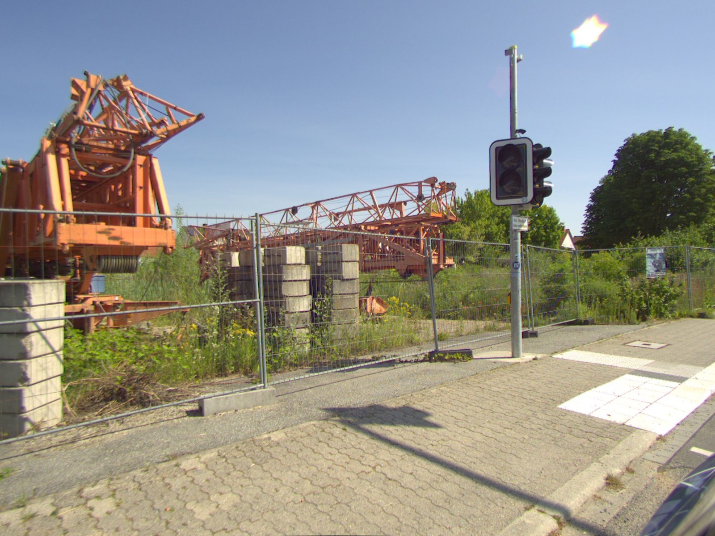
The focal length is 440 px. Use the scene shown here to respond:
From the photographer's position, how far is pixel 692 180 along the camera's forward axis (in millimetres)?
43101

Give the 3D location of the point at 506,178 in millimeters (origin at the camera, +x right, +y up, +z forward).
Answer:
(2330, 1344, 7037)

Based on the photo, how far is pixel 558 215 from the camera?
221 ft

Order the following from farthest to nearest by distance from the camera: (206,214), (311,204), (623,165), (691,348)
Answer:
(623,165), (311,204), (691,348), (206,214)

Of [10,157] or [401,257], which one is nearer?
[10,157]

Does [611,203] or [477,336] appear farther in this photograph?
[611,203]

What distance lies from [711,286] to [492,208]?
2135 inches

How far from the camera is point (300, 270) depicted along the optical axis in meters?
8.15

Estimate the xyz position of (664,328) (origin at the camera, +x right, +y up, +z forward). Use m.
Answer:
(6.92, -1.31, 10.36)

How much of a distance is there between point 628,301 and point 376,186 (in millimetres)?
7639

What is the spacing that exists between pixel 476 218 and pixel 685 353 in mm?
55383

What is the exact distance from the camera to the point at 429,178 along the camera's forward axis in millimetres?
11865

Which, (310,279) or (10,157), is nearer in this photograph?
(10,157)

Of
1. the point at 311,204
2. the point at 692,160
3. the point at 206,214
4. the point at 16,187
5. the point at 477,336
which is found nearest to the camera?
the point at 206,214

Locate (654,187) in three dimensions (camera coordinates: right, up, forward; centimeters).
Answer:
(2735, 717, 4205)

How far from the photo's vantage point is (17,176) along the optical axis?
618 centimetres

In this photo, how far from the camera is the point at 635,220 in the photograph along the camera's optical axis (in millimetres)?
43248

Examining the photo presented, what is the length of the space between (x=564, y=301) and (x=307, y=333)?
948 cm

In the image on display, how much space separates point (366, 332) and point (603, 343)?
4296 mm

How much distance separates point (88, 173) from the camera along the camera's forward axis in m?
6.05

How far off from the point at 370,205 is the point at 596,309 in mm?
7137

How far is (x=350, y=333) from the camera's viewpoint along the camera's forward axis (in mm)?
8406

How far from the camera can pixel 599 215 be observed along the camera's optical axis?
5861cm
